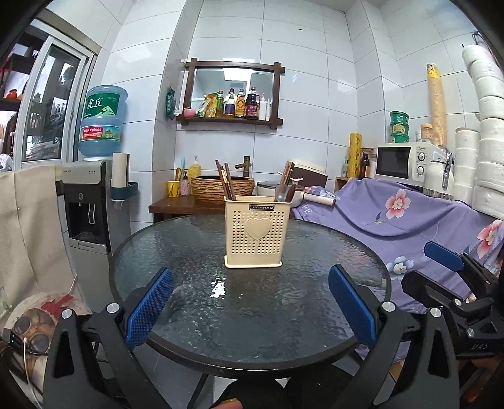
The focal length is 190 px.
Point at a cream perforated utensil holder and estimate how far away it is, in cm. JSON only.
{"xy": [254, 232], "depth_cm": 41.2}
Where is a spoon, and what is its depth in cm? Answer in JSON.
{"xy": [283, 188], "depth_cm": 45.1}
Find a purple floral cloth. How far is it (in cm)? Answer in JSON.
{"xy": [409, 213], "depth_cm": 68.2}
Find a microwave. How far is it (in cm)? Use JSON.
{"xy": [400, 161], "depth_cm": 85.8}
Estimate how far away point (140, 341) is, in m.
0.064
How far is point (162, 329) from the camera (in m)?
0.223
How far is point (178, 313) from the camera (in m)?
0.266
